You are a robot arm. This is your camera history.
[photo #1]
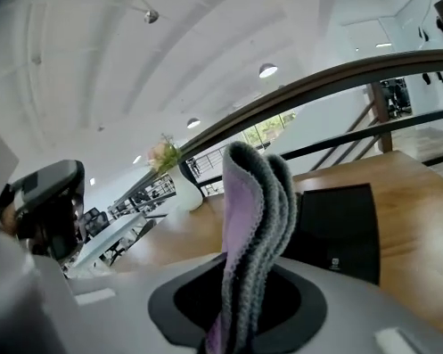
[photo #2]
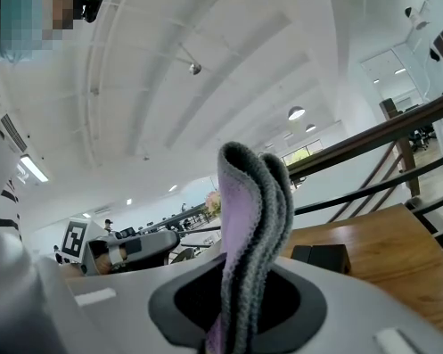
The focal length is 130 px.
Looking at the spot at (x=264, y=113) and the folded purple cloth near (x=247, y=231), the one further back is the spot at (x=264, y=113).
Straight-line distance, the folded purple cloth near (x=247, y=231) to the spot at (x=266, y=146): 712.8 cm.
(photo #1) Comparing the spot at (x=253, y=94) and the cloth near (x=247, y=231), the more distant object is the spot at (x=253, y=94).
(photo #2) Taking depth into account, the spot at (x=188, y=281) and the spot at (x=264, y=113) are 570.9 cm apart.
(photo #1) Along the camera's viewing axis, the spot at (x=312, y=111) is 153.1 cm out.
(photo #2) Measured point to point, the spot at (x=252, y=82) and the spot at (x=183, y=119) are 247.0 cm apart.
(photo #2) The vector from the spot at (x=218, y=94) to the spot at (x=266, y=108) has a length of 193.1 cm.
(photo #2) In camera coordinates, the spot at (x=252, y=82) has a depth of 356.5 cm.
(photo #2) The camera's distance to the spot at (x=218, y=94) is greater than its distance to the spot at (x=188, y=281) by 373.8 cm.
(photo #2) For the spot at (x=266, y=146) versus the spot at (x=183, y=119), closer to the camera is the spot at (x=183, y=119).
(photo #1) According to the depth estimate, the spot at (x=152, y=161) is 50.8 cm from the camera.
